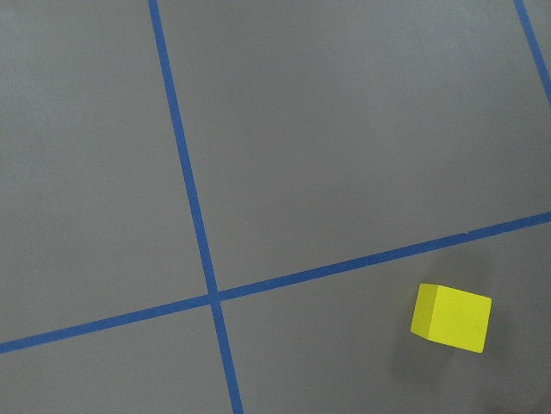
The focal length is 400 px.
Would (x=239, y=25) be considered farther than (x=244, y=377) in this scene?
Yes

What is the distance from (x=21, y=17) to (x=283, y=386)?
497mm

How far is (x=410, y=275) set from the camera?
41.0 cm

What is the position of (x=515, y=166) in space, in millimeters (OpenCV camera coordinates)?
(254, -44, 422)

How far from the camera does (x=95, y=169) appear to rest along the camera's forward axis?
0.428 metres

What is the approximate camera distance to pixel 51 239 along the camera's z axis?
1.377 ft

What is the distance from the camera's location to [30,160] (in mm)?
431

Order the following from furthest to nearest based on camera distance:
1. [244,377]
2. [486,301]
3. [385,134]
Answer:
1. [385,134]
2. [244,377]
3. [486,301]

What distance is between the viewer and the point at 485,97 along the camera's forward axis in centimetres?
43.2

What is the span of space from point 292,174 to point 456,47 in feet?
0.757

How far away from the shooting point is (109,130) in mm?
434

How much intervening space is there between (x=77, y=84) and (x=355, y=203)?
0.332 meters

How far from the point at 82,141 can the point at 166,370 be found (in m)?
0.258

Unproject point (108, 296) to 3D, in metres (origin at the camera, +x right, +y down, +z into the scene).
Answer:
(-0.173, 0.090, 0.412)

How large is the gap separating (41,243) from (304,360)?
299mm

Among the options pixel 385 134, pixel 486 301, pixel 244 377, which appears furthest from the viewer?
pixel 385 134

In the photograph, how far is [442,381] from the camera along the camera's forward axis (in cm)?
39.7

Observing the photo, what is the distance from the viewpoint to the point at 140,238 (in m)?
0.418

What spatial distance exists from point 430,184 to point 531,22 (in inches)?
8.66

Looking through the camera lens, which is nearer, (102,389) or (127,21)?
(102,389)

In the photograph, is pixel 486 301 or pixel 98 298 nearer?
pixel 486 301

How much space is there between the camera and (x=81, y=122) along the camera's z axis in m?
0.435

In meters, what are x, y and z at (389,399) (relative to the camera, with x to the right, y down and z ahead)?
(0.113, 0.189, 0.395)
